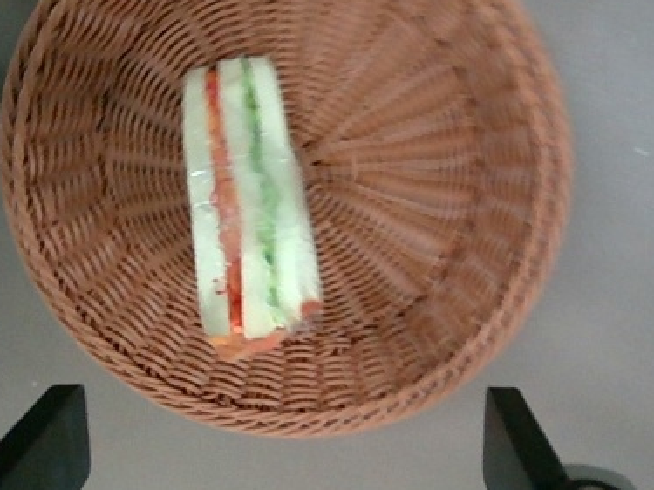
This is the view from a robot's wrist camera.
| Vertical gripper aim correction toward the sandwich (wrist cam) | up |
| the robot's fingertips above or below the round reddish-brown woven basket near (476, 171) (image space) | below |
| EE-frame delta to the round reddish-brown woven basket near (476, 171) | right 8.9 cm, up 2.1 cm, forward 21.9 cm |
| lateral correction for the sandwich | left 3.2 cm |
